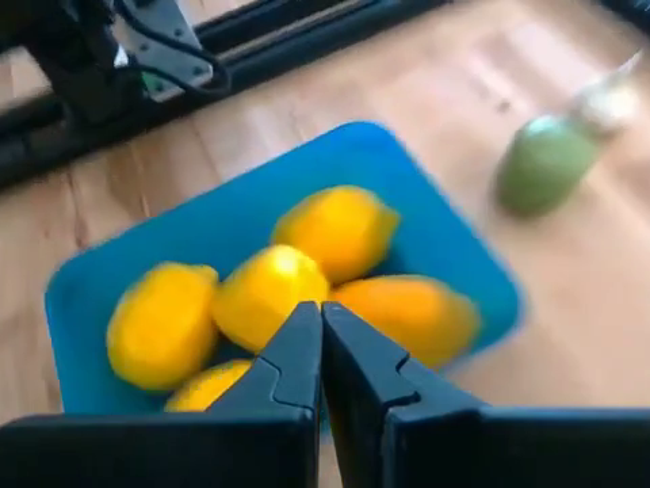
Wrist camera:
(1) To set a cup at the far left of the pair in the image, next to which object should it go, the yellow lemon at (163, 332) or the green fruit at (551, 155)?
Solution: the yellow lemon
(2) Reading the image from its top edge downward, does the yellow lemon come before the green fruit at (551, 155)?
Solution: no
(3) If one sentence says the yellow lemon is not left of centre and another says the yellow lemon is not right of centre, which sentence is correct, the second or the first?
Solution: the second
